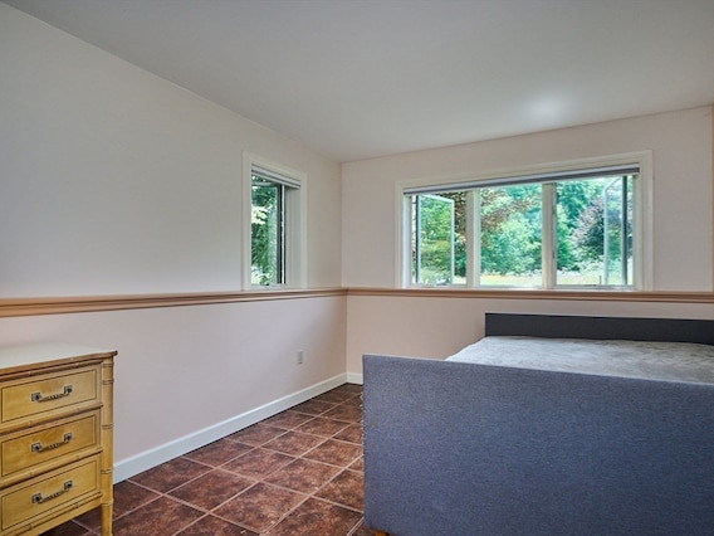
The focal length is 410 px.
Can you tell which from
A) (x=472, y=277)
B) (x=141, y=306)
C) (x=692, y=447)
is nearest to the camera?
(x=692, y=447)

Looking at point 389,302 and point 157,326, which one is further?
point 389,302

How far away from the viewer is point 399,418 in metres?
1.59

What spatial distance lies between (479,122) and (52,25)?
2.79 meters

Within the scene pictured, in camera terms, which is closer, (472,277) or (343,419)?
(343,419)

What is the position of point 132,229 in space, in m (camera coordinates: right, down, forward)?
(-1.30, -0.22, 2.38)

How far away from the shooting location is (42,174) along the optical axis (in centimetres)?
199

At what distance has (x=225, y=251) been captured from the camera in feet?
9.80

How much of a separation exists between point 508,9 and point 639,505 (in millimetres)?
2037

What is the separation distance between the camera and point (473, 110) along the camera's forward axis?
304 cm

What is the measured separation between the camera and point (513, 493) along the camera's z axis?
1.40m

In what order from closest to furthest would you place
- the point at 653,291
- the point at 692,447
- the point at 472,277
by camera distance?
the point at 692,447, the point at 653,291, the point at 472,277

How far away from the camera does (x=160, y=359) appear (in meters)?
2.46

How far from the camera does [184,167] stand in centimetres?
269

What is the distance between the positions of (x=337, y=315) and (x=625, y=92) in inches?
118

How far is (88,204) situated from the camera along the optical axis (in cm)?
217

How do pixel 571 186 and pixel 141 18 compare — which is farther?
pixel 571 186

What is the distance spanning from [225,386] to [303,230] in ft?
5.13

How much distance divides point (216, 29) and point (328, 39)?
56 cm

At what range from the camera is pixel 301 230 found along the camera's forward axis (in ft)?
12.5

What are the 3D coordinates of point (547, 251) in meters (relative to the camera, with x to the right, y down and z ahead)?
(1.65, -0.15, 3.51)

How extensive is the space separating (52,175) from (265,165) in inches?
62.7

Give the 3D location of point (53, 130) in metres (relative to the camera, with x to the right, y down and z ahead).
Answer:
(-1.51, -0.68, 2.04)
